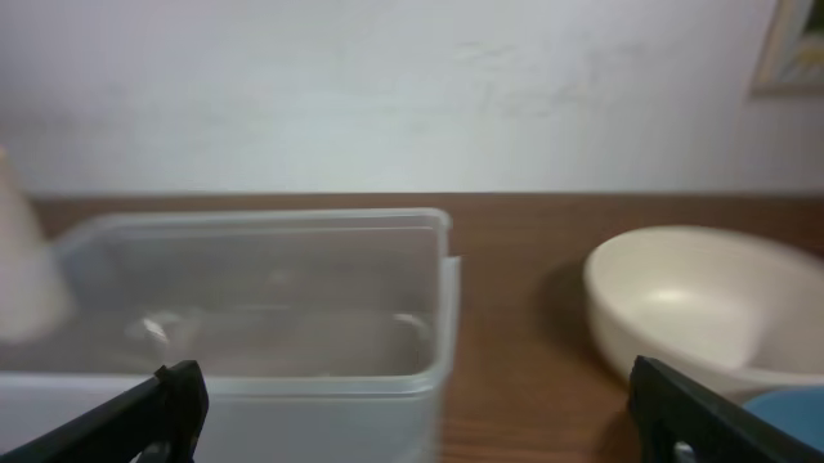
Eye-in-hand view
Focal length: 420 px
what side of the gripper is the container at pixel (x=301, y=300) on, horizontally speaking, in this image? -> Left.
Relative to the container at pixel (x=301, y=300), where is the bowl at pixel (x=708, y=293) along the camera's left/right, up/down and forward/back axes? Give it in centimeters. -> Right: 36.0 centimetres, then up: 1.1 centimetres, then back: 3.7 centimetres.
